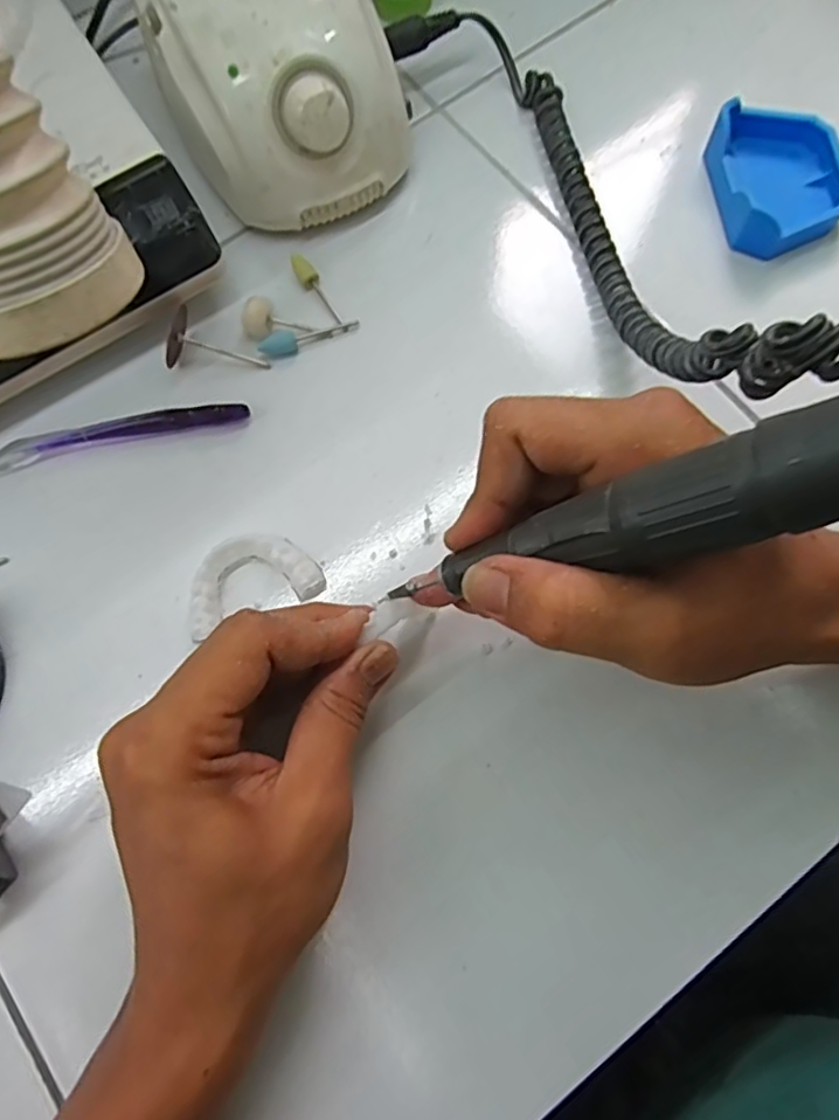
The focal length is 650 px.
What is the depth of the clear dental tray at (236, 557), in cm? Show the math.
Edge pixels: (188, 628), (325, 575)
Actual size ≈ 6.5 cm
Apparent size = √((325 − 188)² + (628 − 575)²) = 147 px
Depth = focal length × actual size / apparent size = 650 × 6.5 / 147 = 28.7 cm
